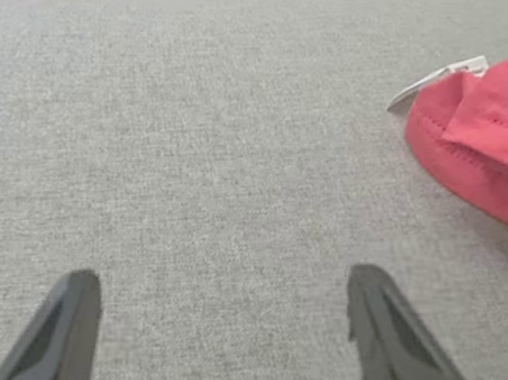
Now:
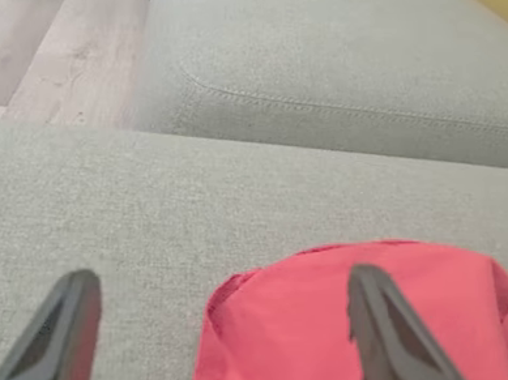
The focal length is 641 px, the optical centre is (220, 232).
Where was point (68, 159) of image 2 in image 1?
[51, 28]
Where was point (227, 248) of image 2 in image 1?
[254, 101]
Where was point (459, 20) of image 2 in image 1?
out of view
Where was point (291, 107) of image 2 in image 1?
out of view
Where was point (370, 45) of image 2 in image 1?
out of view
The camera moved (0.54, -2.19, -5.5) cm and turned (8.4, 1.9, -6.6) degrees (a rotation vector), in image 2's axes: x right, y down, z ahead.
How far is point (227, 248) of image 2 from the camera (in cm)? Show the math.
In image 1: (254, 101)
Lens distortion: small
With the camera's turn undone = (254, 101) rotated by (-8.4, -1.9, 6.6) degrees = (241, 200)
Parallax in y = 200 - 248 = -48 px
Pixels from centre = 200 - 232 = -32 px
Depth = (focal length * move down - pixels from centre * move ahead) / parallax = (641 * (-2.19) - (-32) * (-5.5)) / (-48) = (-1403.79 - 176) / (-48) = -1579.79 / (-48) = 32.9 cm
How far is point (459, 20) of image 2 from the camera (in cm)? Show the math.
In image 1: out of view, so can't triangulate
Depth by eye ~ 89.1 cm
